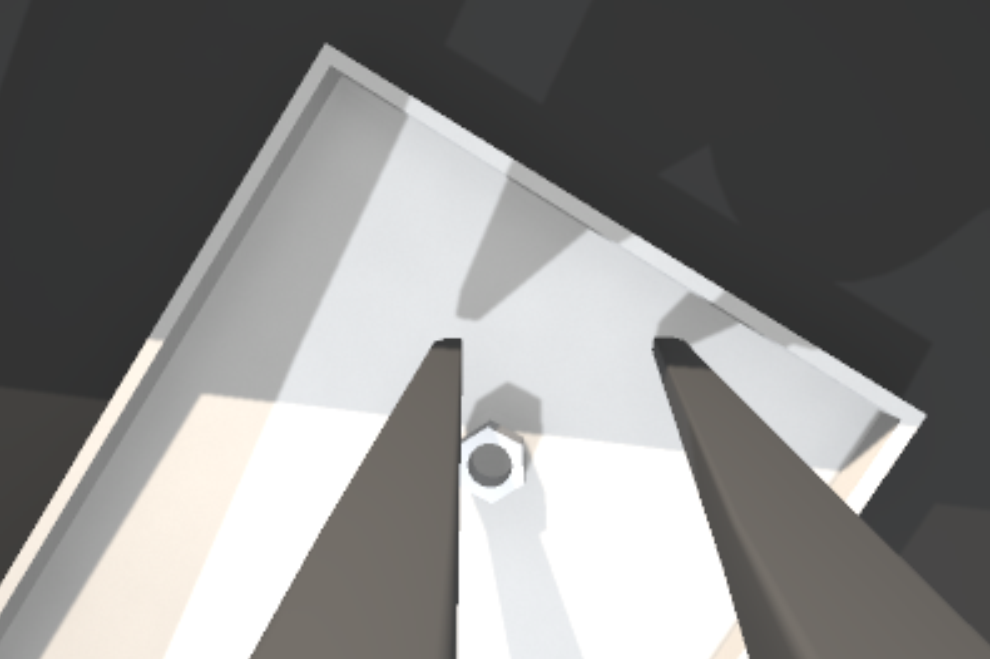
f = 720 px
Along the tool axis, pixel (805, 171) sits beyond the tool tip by 0.018 meters.
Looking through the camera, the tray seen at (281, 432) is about 0.149 meters away.
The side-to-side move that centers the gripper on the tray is 0.056 meters left.
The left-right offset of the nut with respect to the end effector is 0.013 meters left.
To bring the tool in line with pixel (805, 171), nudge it right.
